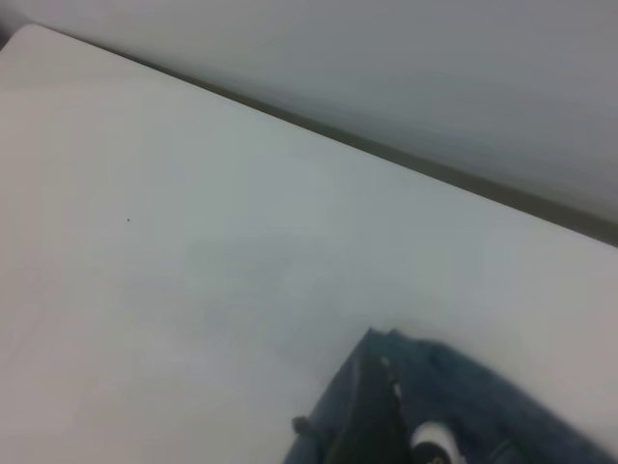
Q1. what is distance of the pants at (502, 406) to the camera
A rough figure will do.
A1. 47 centimeters or so.

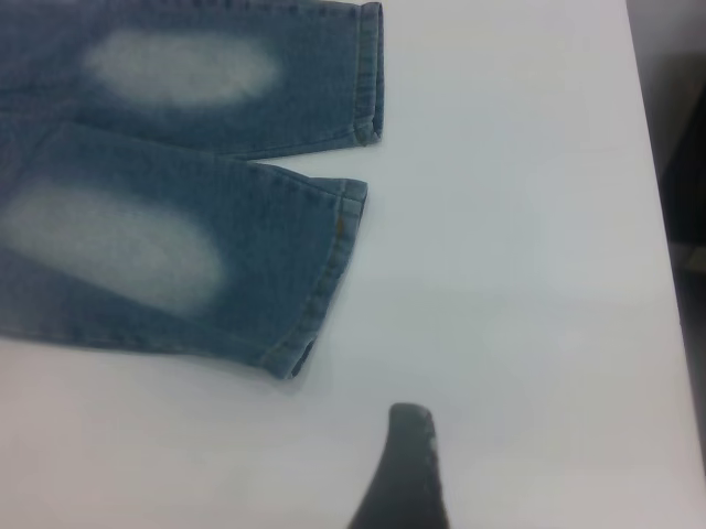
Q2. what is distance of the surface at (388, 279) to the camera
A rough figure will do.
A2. 48 centimeters or so.

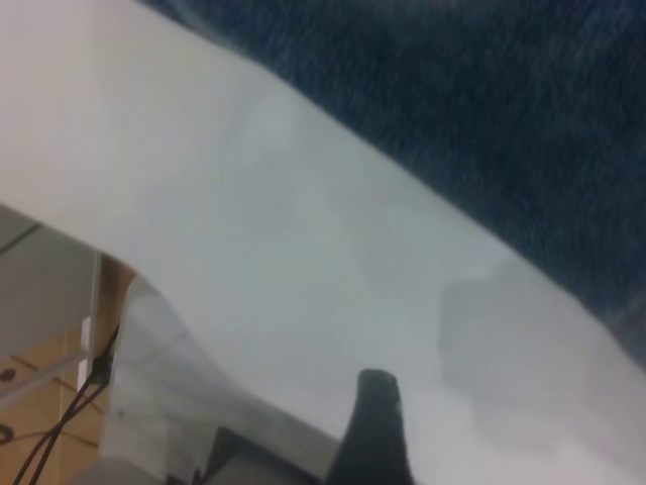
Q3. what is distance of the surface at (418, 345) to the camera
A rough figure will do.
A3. 19 centimeters or so.

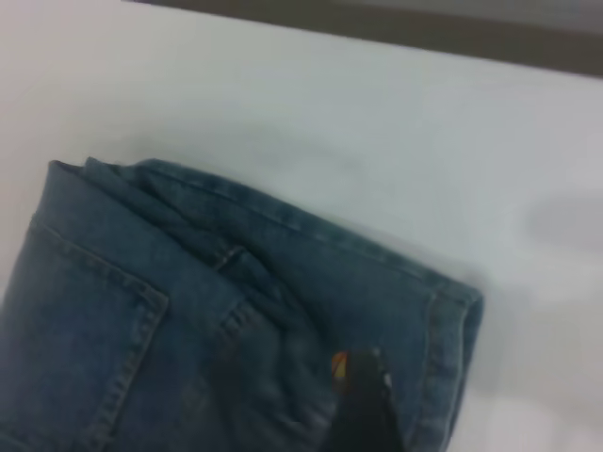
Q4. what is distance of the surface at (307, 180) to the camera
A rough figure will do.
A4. 37 centimeters or so.

